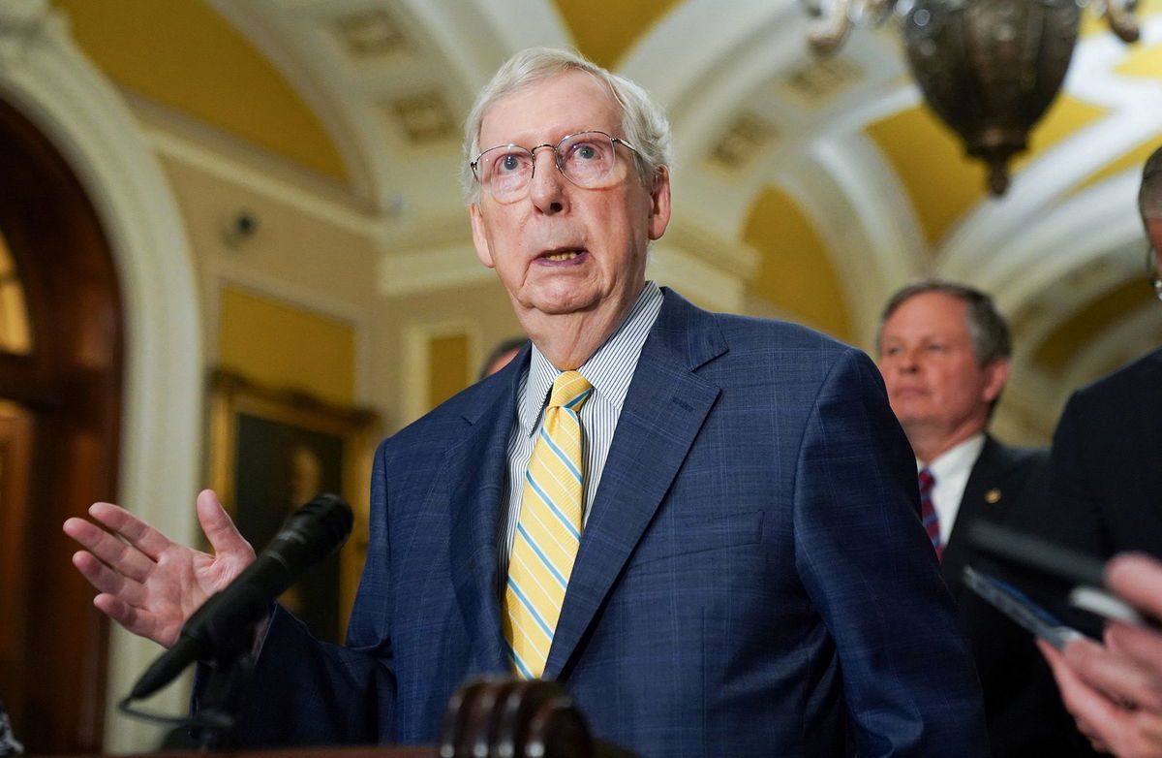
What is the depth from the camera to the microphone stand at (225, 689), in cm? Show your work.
Opposite edges: (242, 631), (206, 751)
True span across the line of sight: about 13.0 cm
Apparent span = sqrt((242 - 206)^2 + (751 - 631)^2) = 125 px
Focal length: about 1460 px
Depth = focal length * true span / apparent span = 1460 * 13.0 / 125 = 151.8 cm
